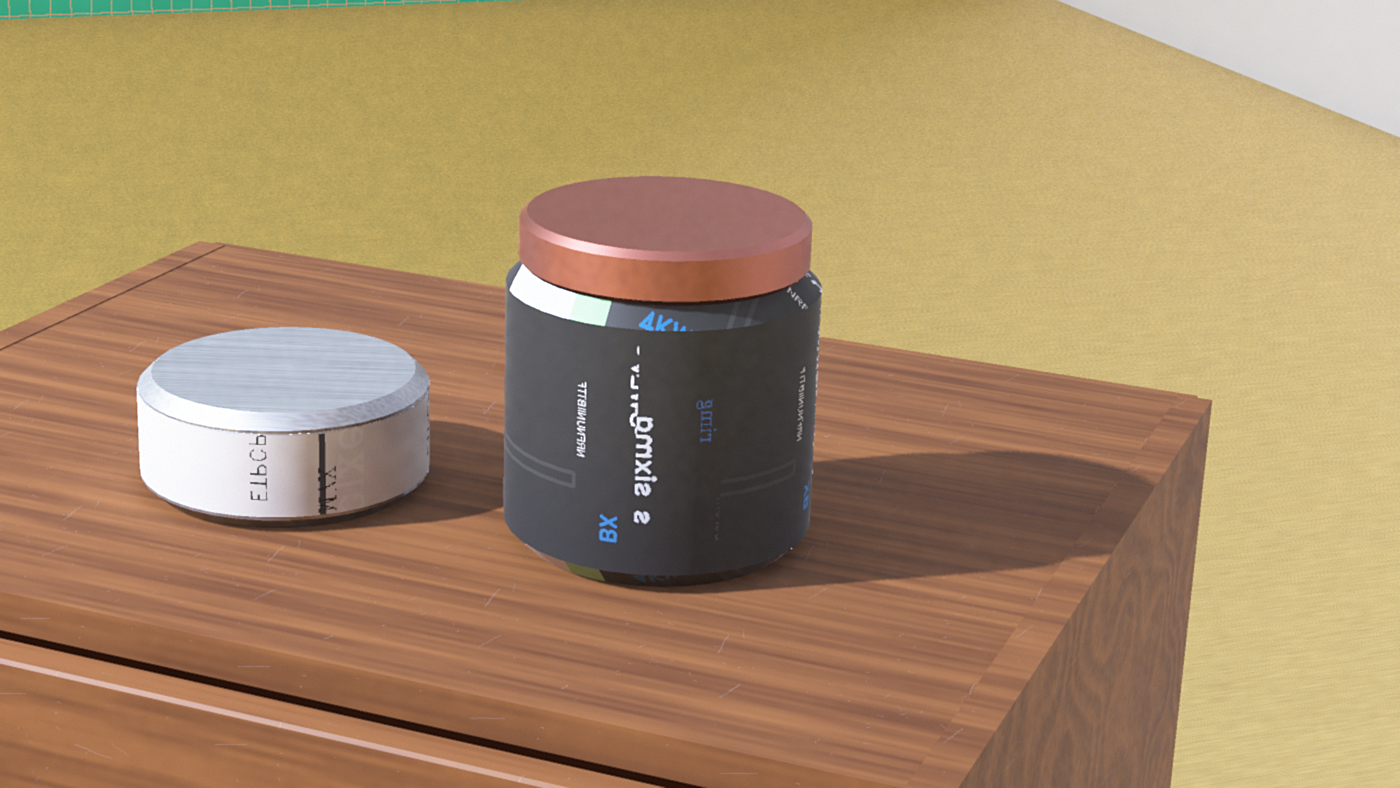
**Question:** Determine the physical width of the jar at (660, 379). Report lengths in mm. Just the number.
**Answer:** 86

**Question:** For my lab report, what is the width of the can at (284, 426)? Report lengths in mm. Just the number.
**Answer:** 83

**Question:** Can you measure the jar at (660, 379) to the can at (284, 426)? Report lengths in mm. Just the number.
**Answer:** 115

